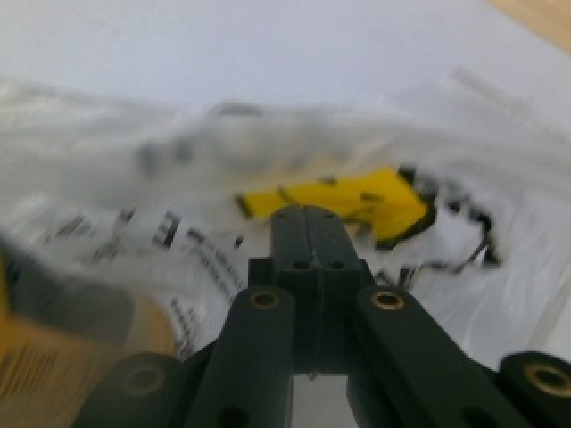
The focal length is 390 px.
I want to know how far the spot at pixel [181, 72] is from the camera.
Its depth is about 224 mm.
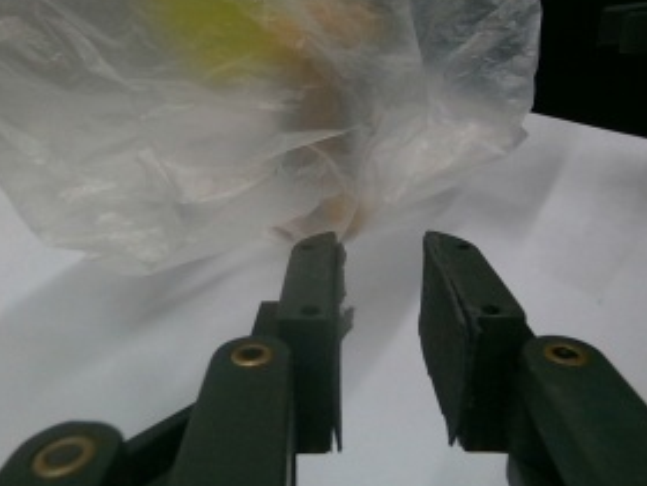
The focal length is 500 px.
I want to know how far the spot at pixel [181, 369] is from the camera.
Its depth is about 225 mm.
